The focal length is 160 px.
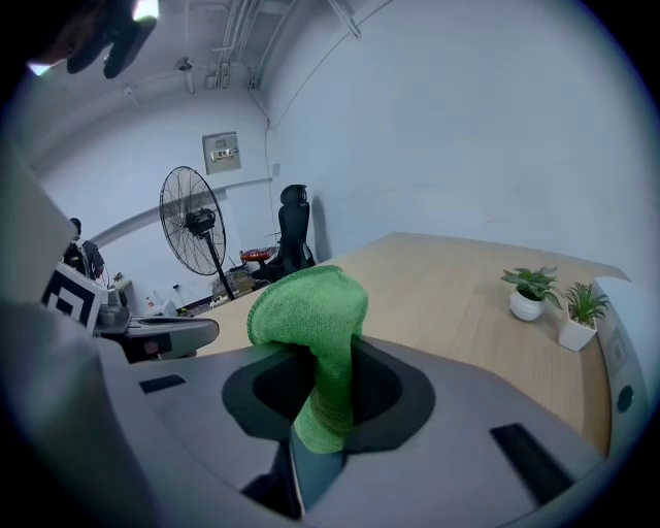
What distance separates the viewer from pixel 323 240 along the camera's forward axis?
1.627m

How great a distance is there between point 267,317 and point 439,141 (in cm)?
85.1

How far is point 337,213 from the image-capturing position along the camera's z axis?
1277mm

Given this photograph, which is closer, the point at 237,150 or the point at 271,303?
the point at 271,303

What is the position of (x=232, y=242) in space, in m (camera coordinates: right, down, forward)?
(-1.406, -0.233, 2.035)

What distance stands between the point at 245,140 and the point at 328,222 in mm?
1816

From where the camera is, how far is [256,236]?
2.182m

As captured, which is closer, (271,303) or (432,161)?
(271,303)

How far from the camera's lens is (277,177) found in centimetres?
201.3

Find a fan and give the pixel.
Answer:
(194, 223)

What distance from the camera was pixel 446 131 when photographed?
17.95 inches

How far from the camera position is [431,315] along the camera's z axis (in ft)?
0.738

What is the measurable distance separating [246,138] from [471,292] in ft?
9.039

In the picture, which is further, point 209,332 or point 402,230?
point 402,230

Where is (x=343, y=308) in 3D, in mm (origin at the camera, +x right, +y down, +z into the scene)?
(9, 31, 95)

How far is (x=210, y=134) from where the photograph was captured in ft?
4.837

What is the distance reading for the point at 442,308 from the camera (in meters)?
0.229

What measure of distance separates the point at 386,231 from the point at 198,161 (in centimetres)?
244.9
